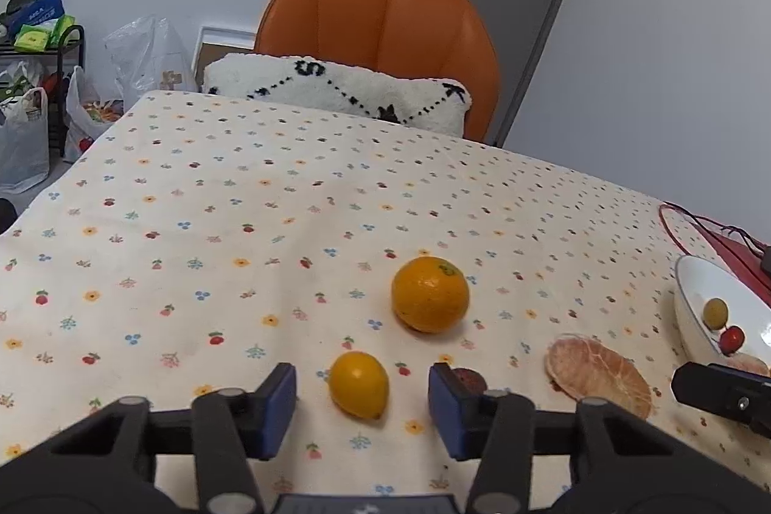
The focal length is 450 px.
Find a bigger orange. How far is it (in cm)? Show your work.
Position in the image: (429, 291)
Edge pixels: (391, 294), (468, 294)
Apparent size = 468 − 391 = 77 px
Real size ≈ 3.9 cm
Distance = focal length × real size / apparent size = 450 × 3.9 / 77 = 22.8 cm
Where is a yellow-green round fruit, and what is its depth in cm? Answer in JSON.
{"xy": [713, 313], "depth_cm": 30.4}
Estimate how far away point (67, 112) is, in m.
1.35
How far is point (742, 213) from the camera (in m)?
0.83
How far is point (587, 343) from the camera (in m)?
0.23
